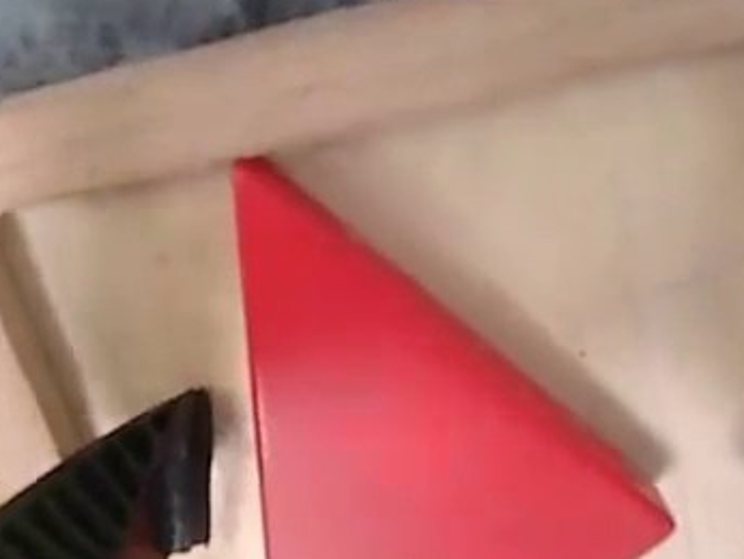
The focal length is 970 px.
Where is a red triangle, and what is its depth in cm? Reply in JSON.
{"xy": [441, 504], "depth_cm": 11.9}
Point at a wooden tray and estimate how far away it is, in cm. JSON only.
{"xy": [641, 149], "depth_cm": 10.1}
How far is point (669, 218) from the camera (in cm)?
10.5
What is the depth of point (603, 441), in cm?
11.9
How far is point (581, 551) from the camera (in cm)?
12.1
